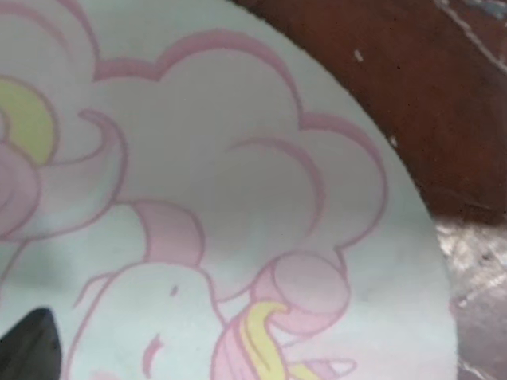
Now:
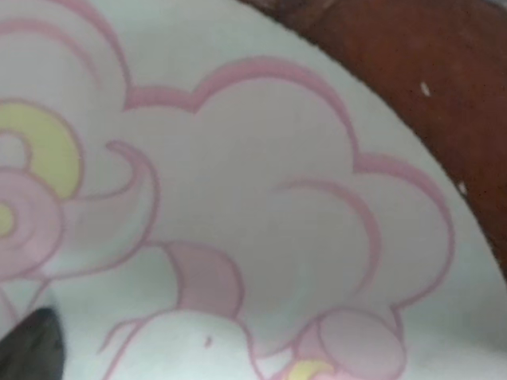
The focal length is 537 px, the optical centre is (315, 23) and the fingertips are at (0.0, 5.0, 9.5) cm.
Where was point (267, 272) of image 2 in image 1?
[225, 223]
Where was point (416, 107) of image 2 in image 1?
[351, 71]
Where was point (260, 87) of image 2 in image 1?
[215, 57]
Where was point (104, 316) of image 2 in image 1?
[79, 272]
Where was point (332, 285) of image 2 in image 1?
[283, 232]
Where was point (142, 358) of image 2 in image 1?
[113, 310]
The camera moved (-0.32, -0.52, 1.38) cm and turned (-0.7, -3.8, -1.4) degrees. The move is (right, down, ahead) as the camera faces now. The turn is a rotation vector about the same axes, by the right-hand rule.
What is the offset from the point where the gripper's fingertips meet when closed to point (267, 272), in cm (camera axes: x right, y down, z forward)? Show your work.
Match in image 1: (225, 223)
Lens distortion: small
With the camera's turn undone = (225, 223) rotated by (0.7, 3.8, 1.4) degrees = (257, 212)
Disparity in y = 212 - 272 = -60 px
Pixels from centre = 212 - 23 = 189 px
Depth = (focal length × move down - pixels from centre × move ahead) / disparity = (537 × (-0.52) - 189 × 1.38) / (-60) = (-279.24 - 260.82) / (-60) = -540.06 / (-60) = 9.0 cm
Right of the camera ≈ -0.8 cm
Down from the camera ≈ 3.9 cm
Offset = (right, down, depth) - fingertips = (-0.8, 3.9, 9.0) - (0.0, 5.0, 9.5) = (-0.8, -1.1, -0.5) cm
Between the fingers? maybe
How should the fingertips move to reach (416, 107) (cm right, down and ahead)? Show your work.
Match in image 1: (351, 71)
Lens distortion: small
With the camera's turn undone = (351, 71) rotated by (0.7, 3.8, 1.4) degrees = (386, 66)
Disparity in y = 66 - 107 = -41 px
Pixels from centre = 66 - 23 = 43 px
Depth = (focal length × move down - pixels from centre × move ahead) / disparity = (537 × (-0.52) - 43 × 1.38) / (-41) = (-279.24 - 59.34) / (-41) = -338.58 / (-41) = 8.3 cm
Right of the camera = (x - centre x) × depth / focal length = (416 - 315) × 8.3 / 537 = 1.6 cm
Down from the camera = (y - centre y) × depth / focal length = (107 - 23) × 8.3 / 537 = 1.3 cm
Offset = (right, down, depth) - fingertips = (1.6, 1.3, 8.3) - (0.0, 5.0, 9.5) = (1.6, -3.7, -1.2) cm
Between the fingers? no
